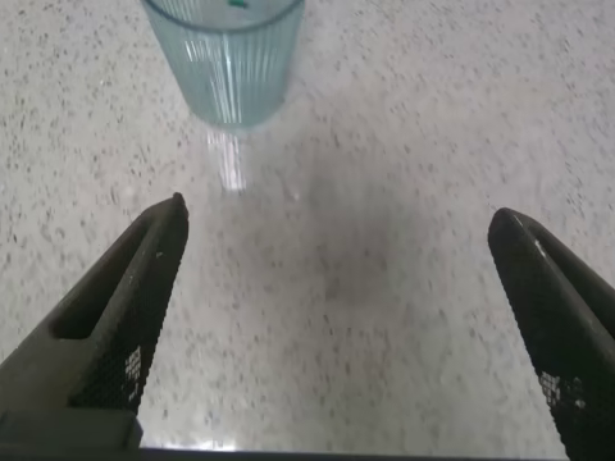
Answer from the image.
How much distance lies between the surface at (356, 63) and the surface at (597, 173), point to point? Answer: It comes to 7.8 inches.
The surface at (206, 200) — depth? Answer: Approximately 10.7 inches.
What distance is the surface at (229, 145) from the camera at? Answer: Maybe 11.1 inches.
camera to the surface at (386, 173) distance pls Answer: About 11.5 inches from the camera.
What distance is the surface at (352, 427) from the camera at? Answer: 9.9 inches from the camera.
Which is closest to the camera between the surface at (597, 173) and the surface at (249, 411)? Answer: the surface at (249, 411)
